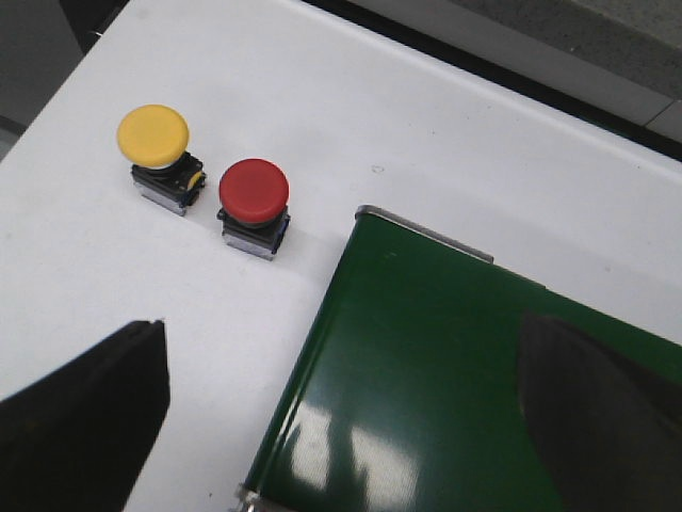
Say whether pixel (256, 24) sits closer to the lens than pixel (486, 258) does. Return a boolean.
false
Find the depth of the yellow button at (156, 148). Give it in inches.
roughly 11.3 inches
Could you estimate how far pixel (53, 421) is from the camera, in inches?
roughly 2.7 inches
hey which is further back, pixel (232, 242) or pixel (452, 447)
pixel (232, 242)
